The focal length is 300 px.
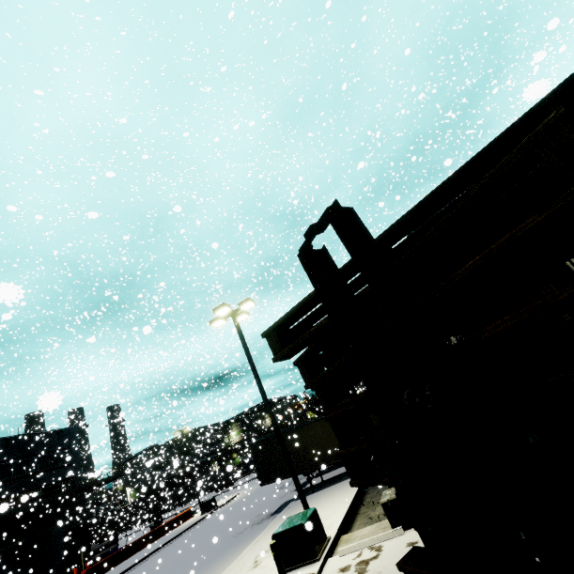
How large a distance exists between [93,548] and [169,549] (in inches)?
804

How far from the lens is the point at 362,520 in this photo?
1247 cm

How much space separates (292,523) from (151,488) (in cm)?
8826

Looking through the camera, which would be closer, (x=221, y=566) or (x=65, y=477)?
(x=221, y=566)

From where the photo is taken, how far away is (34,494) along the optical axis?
10594 millimetres

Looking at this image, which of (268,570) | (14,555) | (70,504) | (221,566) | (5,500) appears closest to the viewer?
(268,570)

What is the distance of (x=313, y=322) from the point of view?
233 cm

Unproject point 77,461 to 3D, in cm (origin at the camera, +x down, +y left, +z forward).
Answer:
(2076, 2485, 3492)

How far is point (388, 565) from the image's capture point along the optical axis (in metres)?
7.68

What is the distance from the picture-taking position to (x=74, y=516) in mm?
30892

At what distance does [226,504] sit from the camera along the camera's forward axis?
3459 centimetres

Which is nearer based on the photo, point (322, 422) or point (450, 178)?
point (450, 178)

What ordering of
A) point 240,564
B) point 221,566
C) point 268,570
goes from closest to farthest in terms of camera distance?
1. point 268,570
2. point 240,564
3. point 221,566

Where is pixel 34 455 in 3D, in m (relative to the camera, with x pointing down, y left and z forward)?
(18.25, 27.37, 31.81)

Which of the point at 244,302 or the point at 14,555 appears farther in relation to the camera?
the point at 14,555

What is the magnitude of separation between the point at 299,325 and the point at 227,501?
42.3 m

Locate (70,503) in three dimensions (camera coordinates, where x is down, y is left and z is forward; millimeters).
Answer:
(23861, 23831, 32401)

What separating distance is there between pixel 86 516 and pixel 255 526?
25.9 metres

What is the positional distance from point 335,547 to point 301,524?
1806 mm

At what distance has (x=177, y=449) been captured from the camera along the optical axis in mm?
78016

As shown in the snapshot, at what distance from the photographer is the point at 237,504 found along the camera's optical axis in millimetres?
31387

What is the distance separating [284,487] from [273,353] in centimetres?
3194

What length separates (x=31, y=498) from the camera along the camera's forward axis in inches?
1070
